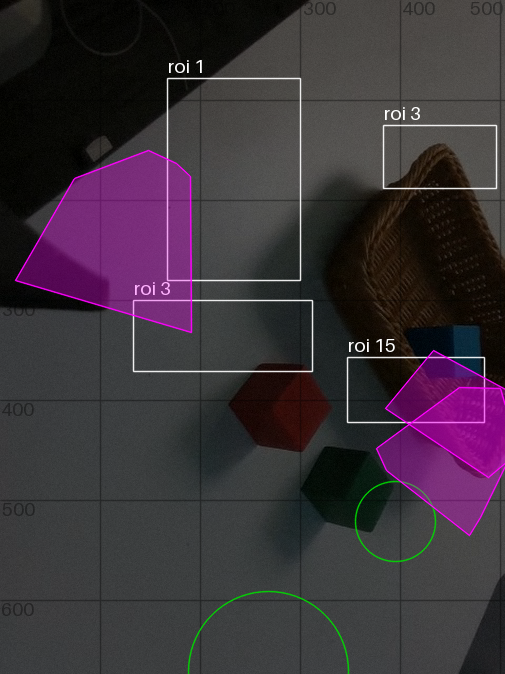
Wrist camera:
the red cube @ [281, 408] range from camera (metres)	0.479
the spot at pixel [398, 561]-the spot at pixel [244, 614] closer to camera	spot at pixel [244, 614]
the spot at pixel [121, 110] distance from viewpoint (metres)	1.301
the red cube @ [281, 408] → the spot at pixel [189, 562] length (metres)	0.135
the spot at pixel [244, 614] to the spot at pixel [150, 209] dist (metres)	0.326
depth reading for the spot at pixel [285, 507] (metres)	0.552
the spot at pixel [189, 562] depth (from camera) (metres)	0.483
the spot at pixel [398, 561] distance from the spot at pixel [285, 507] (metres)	0.183
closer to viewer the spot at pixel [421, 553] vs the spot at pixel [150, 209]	spot at pixel [150, 209]
